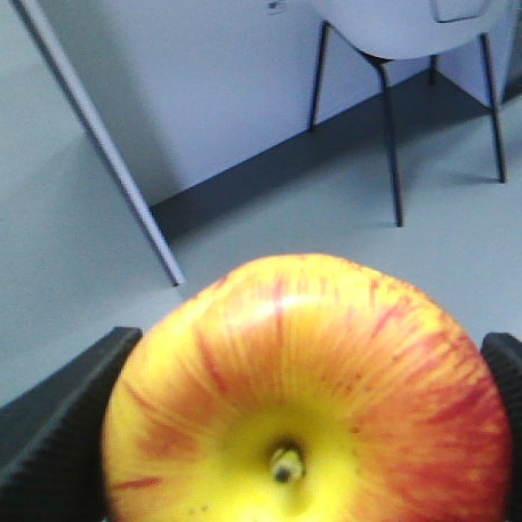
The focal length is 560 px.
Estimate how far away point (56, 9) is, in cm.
120.9
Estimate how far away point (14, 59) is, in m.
2.30
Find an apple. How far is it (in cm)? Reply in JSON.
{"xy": [306, 396], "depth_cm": 9.2}
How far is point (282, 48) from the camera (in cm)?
160.5
